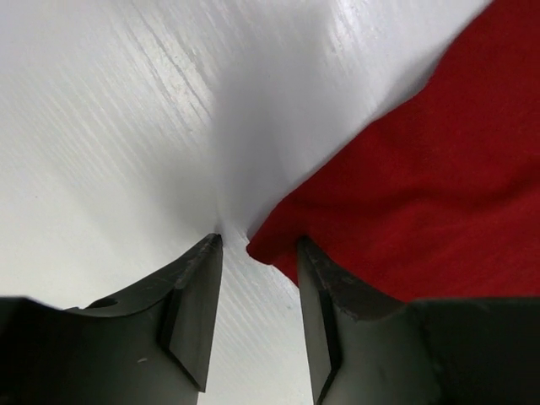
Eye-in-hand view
Does the direction the gripper faces take it within 5 centimetres of the red cloth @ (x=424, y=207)?
No.

